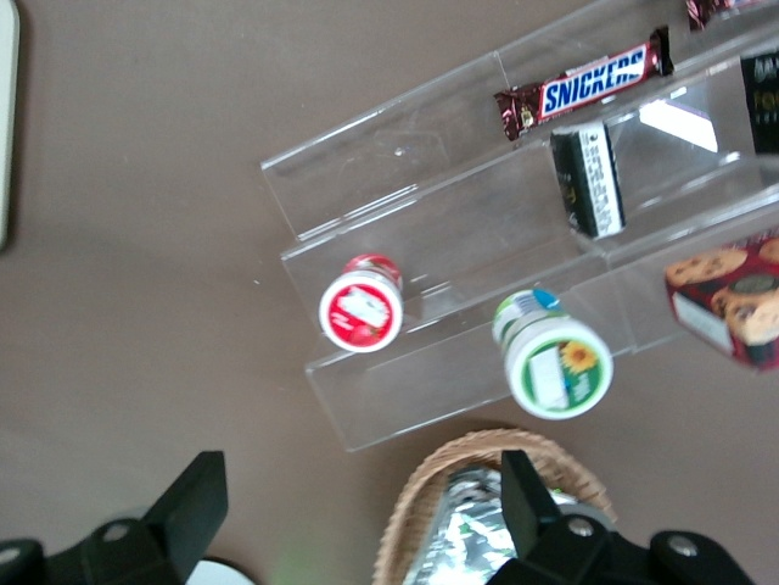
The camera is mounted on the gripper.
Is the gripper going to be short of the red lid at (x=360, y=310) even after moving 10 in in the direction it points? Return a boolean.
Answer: False
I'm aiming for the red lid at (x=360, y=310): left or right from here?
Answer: Left
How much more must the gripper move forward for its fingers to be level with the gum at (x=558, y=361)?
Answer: Approx. 3.9 in
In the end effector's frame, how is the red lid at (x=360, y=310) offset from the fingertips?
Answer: Left by 0.5 in, up by 0.9 in, forward by 6.4 in
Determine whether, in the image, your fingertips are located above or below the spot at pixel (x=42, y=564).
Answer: Above
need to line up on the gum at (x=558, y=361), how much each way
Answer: Right by 3.8 in, up by 0.2 in
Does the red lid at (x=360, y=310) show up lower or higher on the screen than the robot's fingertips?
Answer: Higher
